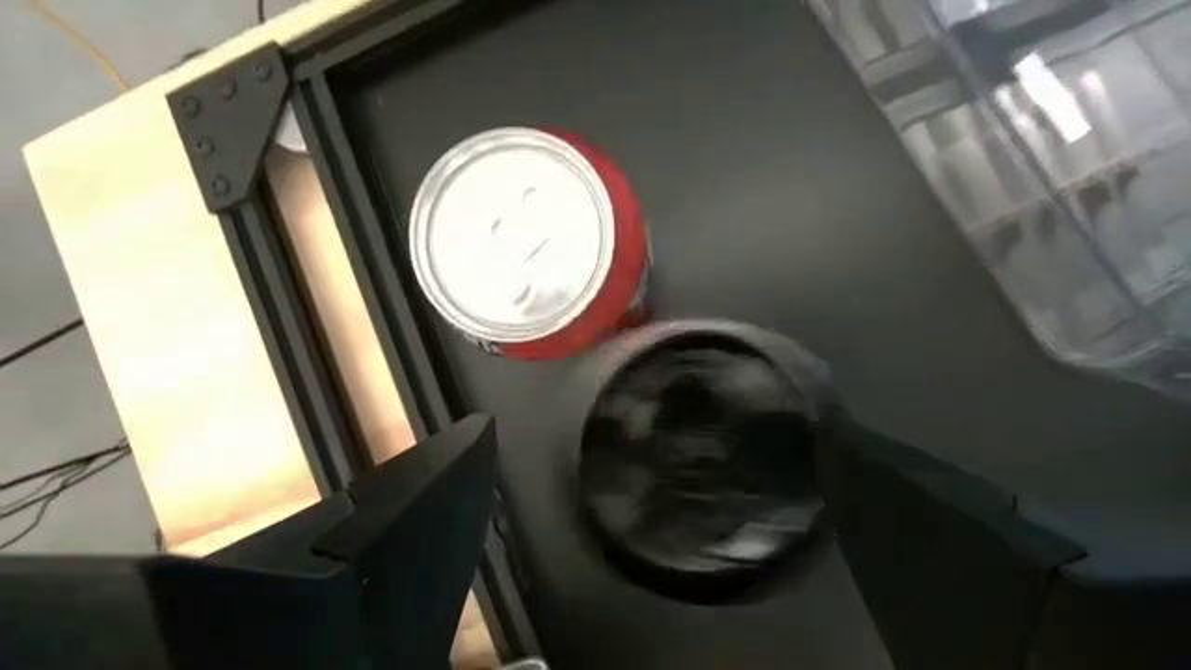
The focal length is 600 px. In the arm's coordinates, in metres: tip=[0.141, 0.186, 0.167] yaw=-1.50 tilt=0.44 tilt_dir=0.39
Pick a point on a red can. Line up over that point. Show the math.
Red can: at (531, 237)
Spot straight below the gripper: (680, 407)
Error right in the image ≈ -0.034 m
Error up in the image ≈ 0.049 m
Image right, in the arm's axes = (cos(yaw), sin(yaw)) = (cos(-1.50), sin(-1.50)) = (0.071, -0.997)
Image up, in the arm's axes = (-sin(yaw), cos(yaw)) = (0.997, 0.071)
Move = error right × image right + error up × image up = -0.034 × (0.071, -0.997) + 0.049 × (0.997, 0.071) = (0.046, 0.037) m
Target = tip + move = (0.141, 0.186) + (0.046, 0.037) = (0.187, 0.223) m
Distance to move = √(0.046² + 0.037²) = 0.059 m
Already lined up (within 0.02 m)? 0.059 ≥ 0.02, so no
